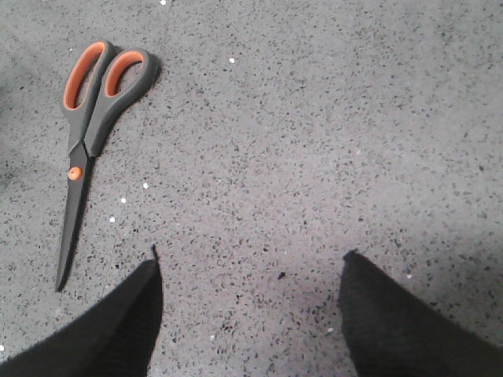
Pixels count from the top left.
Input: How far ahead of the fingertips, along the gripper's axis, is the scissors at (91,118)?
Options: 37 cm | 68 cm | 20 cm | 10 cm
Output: 20 cm
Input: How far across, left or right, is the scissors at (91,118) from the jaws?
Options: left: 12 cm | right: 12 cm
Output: left: 12 cm
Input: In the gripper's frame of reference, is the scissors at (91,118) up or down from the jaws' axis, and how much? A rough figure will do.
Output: Up: 1 cm.
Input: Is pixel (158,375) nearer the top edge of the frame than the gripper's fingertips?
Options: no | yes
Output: no
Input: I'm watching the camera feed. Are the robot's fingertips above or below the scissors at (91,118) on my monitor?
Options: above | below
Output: below
